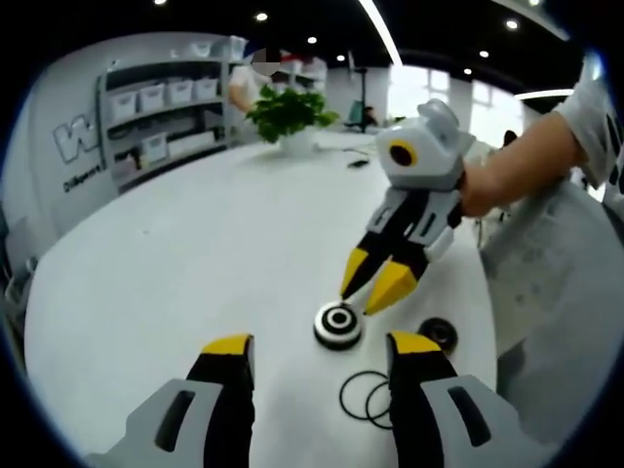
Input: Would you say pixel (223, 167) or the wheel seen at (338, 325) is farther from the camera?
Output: pixel (223, 167)
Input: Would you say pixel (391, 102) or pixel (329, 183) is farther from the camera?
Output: pixel (391, 102)
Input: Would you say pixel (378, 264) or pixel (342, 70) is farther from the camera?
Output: pixel (342, 70)
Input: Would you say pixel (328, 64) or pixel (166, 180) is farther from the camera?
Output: pixel (328, 64)
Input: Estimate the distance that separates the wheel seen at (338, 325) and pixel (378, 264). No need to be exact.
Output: 3 inches
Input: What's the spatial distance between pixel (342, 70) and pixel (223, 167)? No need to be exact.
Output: 190 inches
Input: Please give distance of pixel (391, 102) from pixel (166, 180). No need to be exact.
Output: 191 inches
